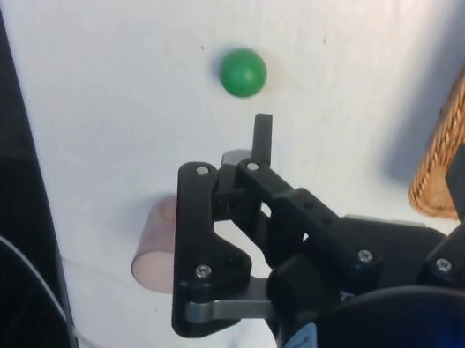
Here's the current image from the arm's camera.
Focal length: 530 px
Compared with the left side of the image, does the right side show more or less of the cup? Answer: less
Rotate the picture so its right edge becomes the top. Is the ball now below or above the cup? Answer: above
